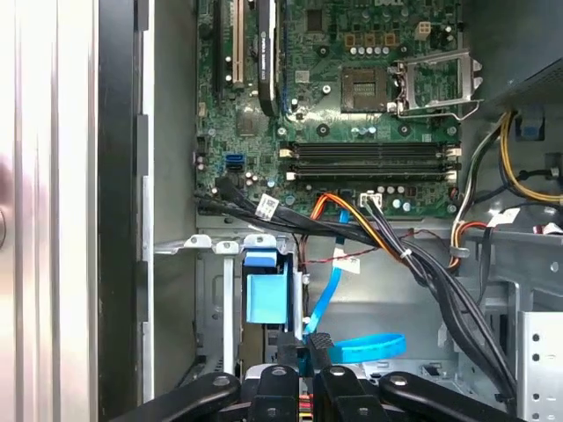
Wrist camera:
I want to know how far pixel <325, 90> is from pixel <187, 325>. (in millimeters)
251 millimeters
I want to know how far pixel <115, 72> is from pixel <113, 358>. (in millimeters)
146 millimeters
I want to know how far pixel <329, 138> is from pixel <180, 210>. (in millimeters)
151 millimeters
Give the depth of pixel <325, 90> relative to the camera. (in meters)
0.325 meters
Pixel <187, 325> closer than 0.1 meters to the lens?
no
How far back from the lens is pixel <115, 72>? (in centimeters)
17.7 centimeters
